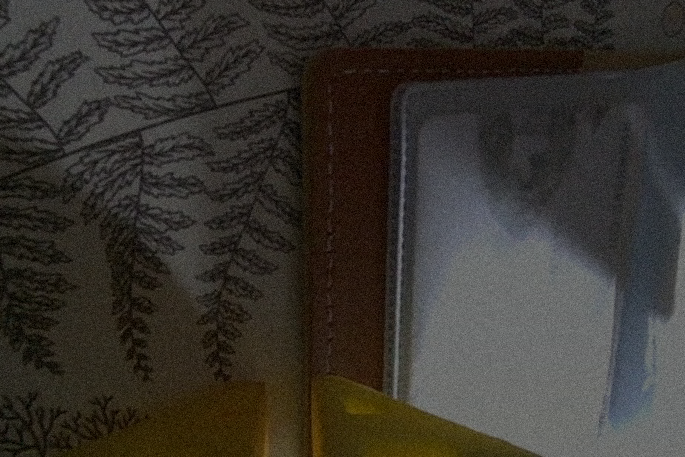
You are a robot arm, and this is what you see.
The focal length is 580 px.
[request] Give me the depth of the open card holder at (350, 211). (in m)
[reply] 0.091 metres
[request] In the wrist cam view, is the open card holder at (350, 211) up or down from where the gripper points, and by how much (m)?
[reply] up: 0.030 metres
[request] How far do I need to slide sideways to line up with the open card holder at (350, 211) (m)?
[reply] right: 0.010 metres
